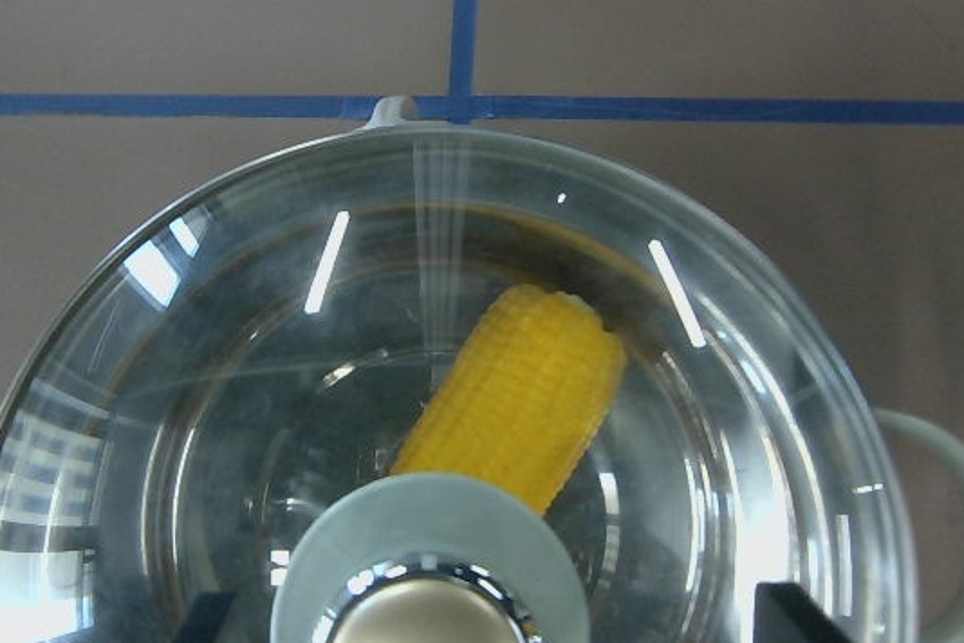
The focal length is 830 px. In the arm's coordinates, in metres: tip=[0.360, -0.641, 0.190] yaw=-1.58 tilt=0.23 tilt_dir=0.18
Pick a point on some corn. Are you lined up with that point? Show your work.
Corn: at (515, 418)
Where the gripper would land: (491, 604)
Gap right in the picture ≈ 0.010 m
Gap up in the picture ≈ 0.034 m
Picture right, in the arm's axes = (cos(yaw), sin(yaw)) = (cos(-1.58), sin(-1.58)) = (-0.009, -1.000)
Picture up, in the arm's axes = (-sin(yaw), cos(yaw)) = (1.000, -0.009)
Move = gap right · picture right + gap up · picture up = 0.010 · (-0.009, -1.000) + 0.034 · (1.000, -0.009) = (0.034, -0.010) m
Target = tip + move = (0.360, -0.641) + (0.034, -0.010) = (0.394, -0.651) m
Length of the move = √(0.034² + (-0.010)²) = 0.035 m
Lined up (within 0.02 m)? 0.035 ≥ 0.02, so no
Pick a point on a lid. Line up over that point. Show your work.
Lid: at (241, 369)
Where the gripper would land: (491, 604)
Gap right in the picture ≈ -0.081 m
Gap up in the picture ≈ 0.051 m
Picture right, in the arm's axes = (cos(yaw), sin(yaw)) = (cos(-1.58), sin(-1.58)) = (-0.009, -1.000)
Picture up, in the arm's axes = (-sin(yaw), cos(yaw)) = (1.000, -0.009)
Move = gap right · picture right + gap up · picture up = -0.081 · (-0.009, -1.000) + 0.051 · (1.000, -0.009) = (0.052, 0.081) m
Target = tip + move = (0.360, -0.641) + (0.052, 0.081) = (0.412, -0.560) m
Length of the move = √(0.052² + 0.081²) = 0.096 m
Lined up to begin with (within 0.02 m)? 0.096 ≥ 0.02, so no
